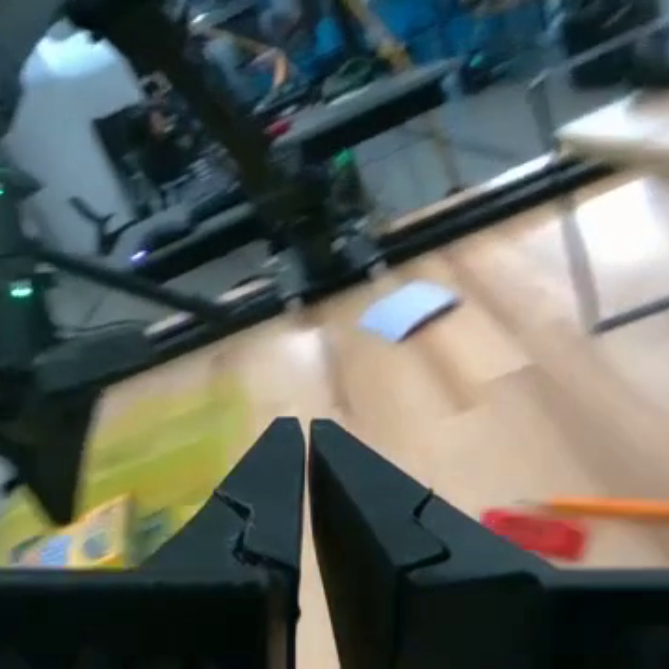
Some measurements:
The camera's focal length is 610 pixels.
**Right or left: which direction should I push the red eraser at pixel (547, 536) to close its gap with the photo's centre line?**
left

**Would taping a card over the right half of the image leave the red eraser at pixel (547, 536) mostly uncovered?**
no

